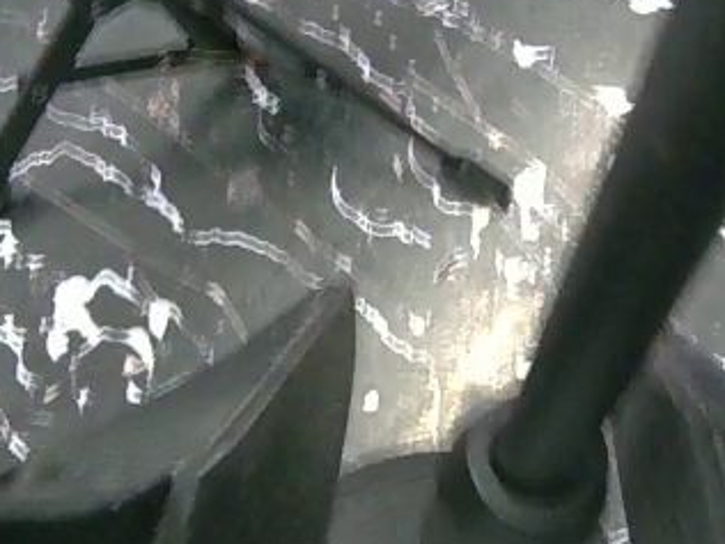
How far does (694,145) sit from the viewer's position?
58 mm

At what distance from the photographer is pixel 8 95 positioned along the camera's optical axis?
0.328m

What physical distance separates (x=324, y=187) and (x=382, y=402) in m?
0.072

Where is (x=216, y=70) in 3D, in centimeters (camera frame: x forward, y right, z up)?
(31.4, -4.9, 7.0)

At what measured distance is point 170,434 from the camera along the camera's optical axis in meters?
0.088

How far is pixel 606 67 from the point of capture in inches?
11.33

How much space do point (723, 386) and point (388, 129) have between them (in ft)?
0.702

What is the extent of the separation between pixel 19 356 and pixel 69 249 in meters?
0.037

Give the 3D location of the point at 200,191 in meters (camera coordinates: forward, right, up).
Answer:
(0.307, -0.053, 0.027)

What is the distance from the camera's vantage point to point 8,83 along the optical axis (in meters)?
0.328

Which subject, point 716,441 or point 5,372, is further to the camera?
point 5,372

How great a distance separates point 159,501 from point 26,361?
258mm

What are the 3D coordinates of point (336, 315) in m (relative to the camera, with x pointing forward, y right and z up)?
(0.132, -0.003, -0.006)

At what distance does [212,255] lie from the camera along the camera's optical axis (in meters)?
0.302

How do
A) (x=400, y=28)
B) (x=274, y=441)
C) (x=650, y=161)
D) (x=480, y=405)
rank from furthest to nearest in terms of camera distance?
(x=400, y=28) → (x=480, y=405) → (x=274, y=441) → (x=650, y=161)

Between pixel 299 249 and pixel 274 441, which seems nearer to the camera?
pixel 274 441

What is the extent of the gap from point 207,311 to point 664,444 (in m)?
0.218

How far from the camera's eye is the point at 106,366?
0.302m

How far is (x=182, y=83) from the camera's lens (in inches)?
12.44

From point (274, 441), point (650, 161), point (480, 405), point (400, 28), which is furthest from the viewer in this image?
point (400, 28)

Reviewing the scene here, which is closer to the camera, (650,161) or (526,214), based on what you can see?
(650,161)

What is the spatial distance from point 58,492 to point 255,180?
0.794 ft

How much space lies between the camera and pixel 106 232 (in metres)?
0.311
